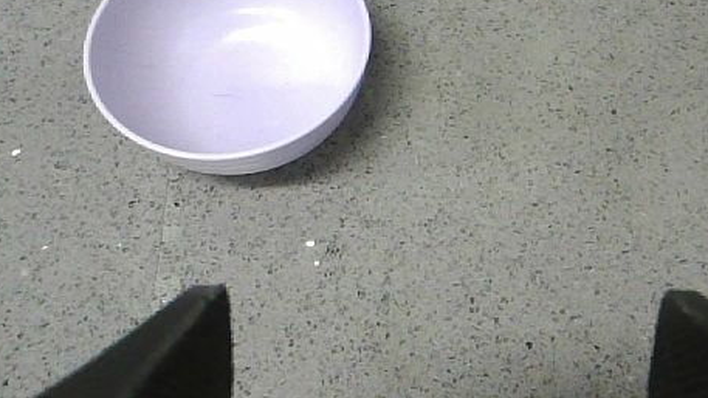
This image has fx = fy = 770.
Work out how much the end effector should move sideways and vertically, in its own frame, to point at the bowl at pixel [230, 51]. left 11.5 centimeters; down 2.8 centimeters
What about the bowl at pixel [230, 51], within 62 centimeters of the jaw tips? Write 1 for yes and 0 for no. 1
